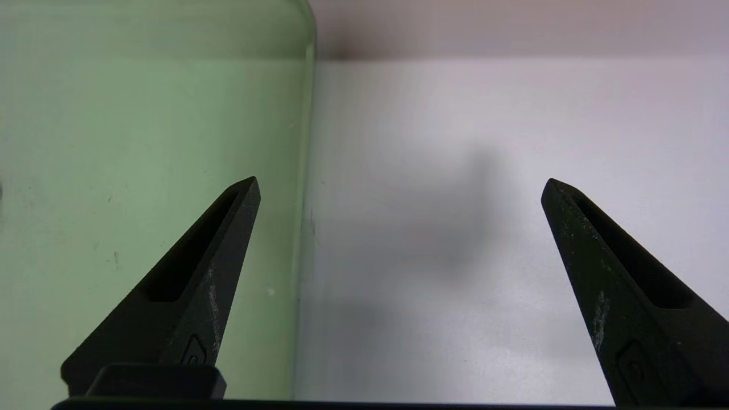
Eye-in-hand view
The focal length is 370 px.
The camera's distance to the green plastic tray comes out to 8 inches.
